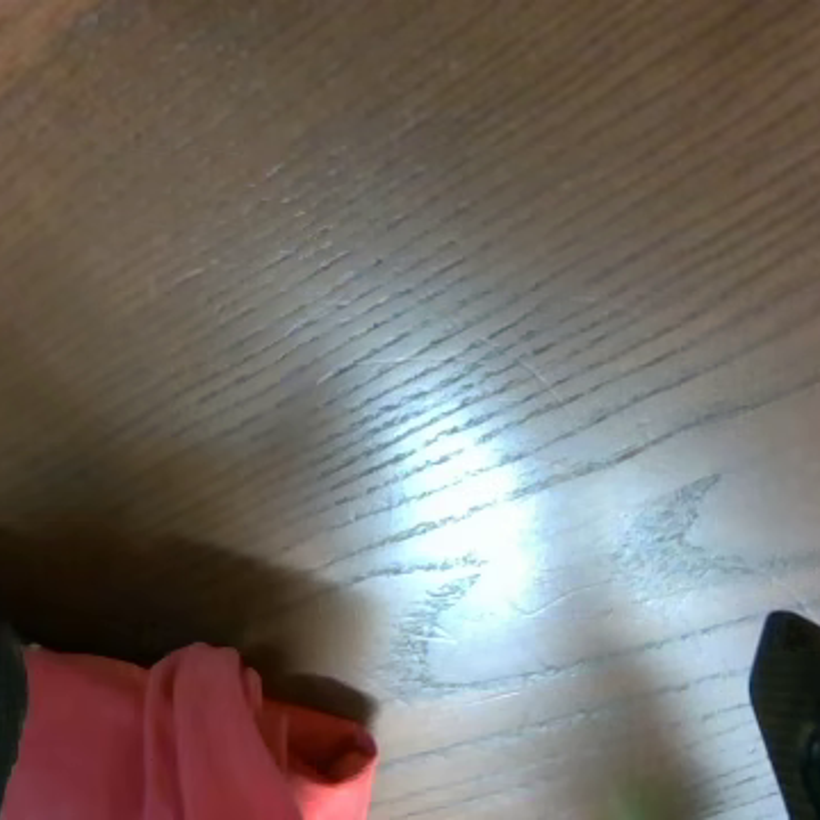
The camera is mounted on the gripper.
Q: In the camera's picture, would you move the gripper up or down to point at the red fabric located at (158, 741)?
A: Down
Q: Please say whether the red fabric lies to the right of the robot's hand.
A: No
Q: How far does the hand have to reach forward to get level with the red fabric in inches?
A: 3.4 inches
